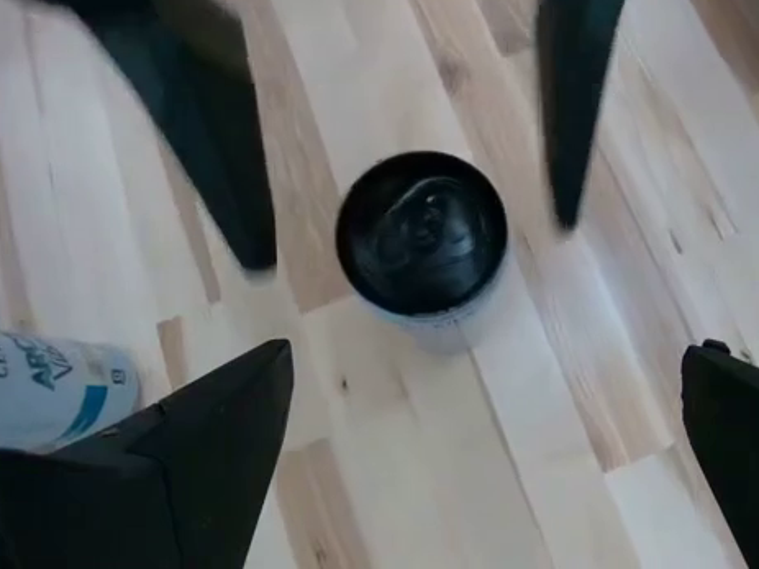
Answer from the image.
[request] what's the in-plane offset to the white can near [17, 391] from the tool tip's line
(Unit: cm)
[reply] Roughly 20.1 cm to the left and 7.3 cm down.
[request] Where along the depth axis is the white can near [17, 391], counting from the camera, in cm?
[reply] Its depth is about 23.2 cm.
